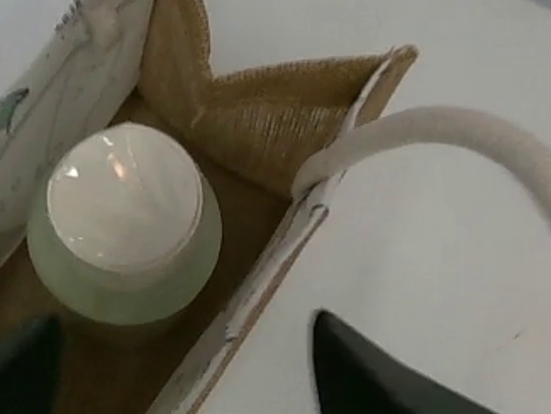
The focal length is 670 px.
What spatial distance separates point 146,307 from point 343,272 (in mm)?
175

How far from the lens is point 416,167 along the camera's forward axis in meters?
0.398

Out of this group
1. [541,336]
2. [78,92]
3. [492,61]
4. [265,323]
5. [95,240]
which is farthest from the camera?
[492,61]

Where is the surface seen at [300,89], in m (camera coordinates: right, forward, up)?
(0.008, 0.231, 0.040)

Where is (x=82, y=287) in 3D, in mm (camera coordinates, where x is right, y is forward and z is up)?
(-61, 204, -26)

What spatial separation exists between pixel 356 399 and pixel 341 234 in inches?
10.54

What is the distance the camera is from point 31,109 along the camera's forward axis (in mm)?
211

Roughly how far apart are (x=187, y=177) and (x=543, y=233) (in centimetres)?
27.2

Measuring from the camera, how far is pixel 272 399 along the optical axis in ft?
1.120

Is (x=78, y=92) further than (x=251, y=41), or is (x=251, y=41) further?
(x=251, y=41)

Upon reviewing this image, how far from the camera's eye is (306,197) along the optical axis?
0.227m

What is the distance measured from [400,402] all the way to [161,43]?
19.8cm

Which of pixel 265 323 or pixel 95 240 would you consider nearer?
pixel 95 240

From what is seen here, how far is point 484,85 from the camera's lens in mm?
424

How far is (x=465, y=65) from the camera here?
0.426 meters

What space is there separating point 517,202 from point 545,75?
0.288 feet

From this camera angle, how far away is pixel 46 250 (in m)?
0.200

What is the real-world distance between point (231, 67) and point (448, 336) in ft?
0.639

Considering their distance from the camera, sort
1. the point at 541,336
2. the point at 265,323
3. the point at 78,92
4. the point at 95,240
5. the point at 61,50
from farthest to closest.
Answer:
the point at 541,336
the point at 265,323
the point at 78,92
the point at 61,50
the point at 95,240

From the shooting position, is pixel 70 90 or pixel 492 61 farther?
pixel 492 61

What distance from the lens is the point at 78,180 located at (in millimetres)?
195

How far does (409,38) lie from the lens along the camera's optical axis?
0.423 metres

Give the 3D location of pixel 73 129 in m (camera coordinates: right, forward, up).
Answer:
(-0.079, 0.253, 0.030)
